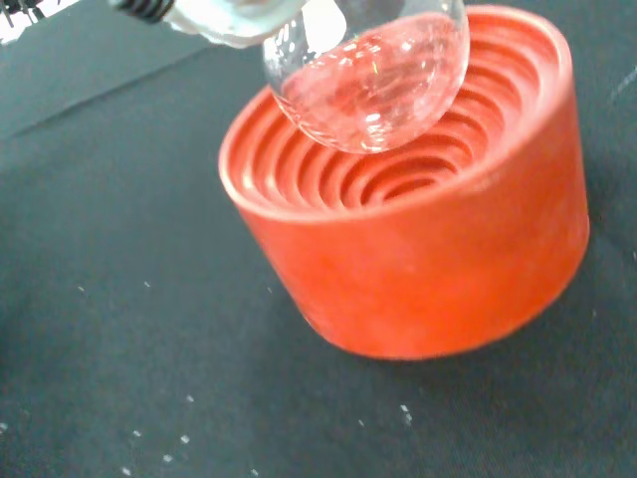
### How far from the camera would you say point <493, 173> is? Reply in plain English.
From the viewpoint of this photo, point <493, 173> is 128 mm away.

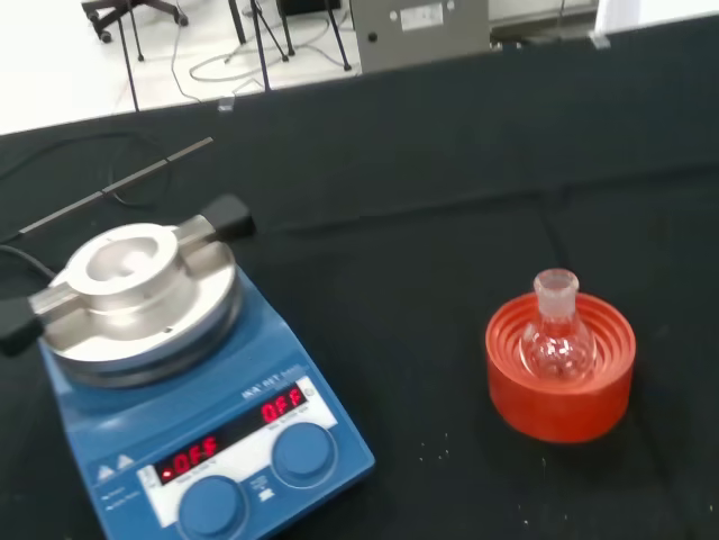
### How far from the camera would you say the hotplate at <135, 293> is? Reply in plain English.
From the viewpoint of this photo, the hotplate at <135, 293> is 460 mm away.

